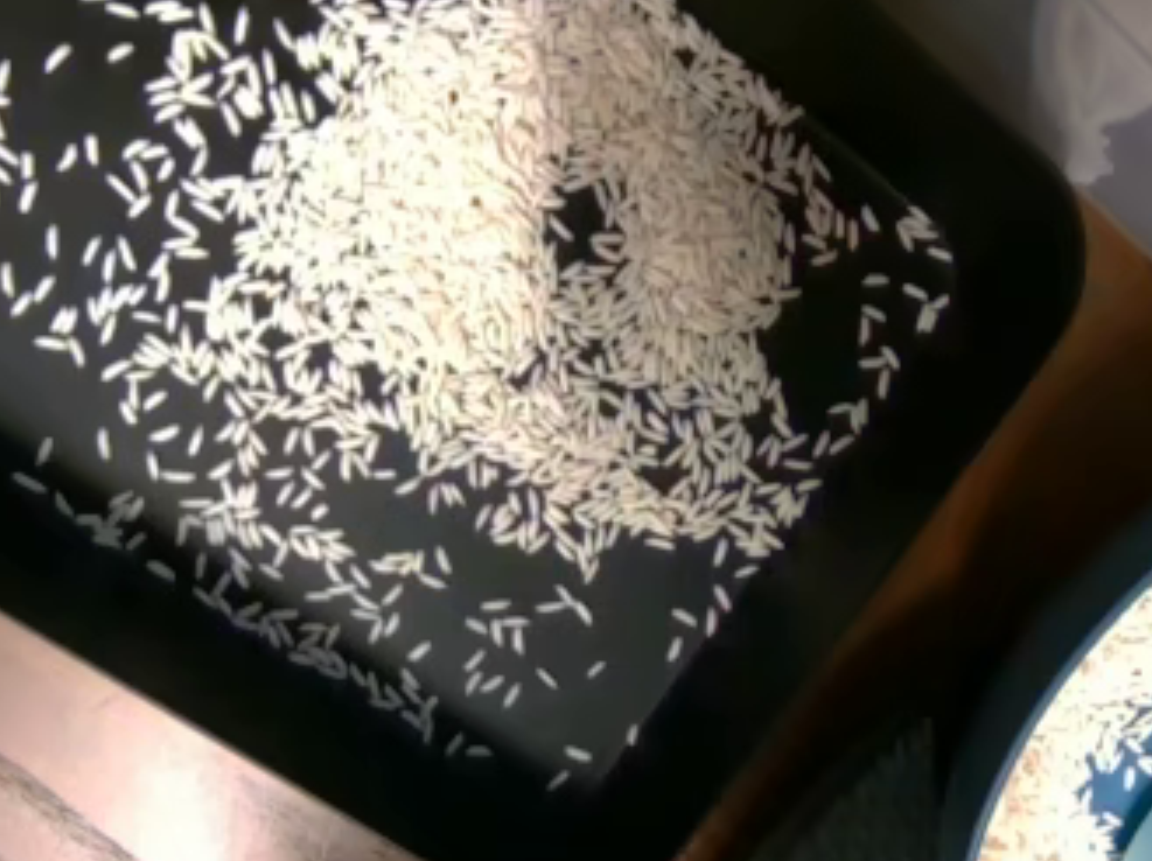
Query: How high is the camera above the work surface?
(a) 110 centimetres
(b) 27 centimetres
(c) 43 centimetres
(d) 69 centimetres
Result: (b)
